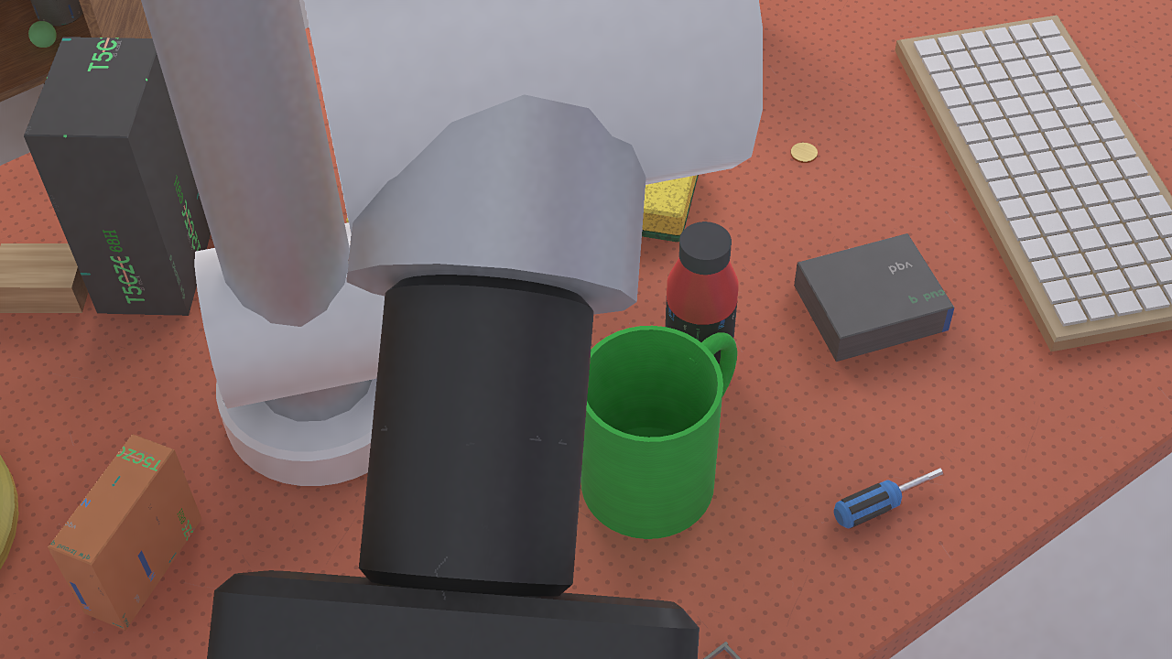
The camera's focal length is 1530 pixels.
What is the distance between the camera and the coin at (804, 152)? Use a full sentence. The coin at (804, 152) sits 43.5 inches from the camera.
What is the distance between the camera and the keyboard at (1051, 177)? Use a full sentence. The keyboard at (1051, 177) sits 41.9 inches from the camera.
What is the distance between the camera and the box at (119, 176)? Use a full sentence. The box at (119, 176) sits 36.2 inches from the camera.
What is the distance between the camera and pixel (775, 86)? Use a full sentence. Pixel (775, 86) sits 45.4 inches from the camera.
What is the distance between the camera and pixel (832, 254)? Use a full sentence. Pixel (832, 254) sits 39.9 inches from the camera.
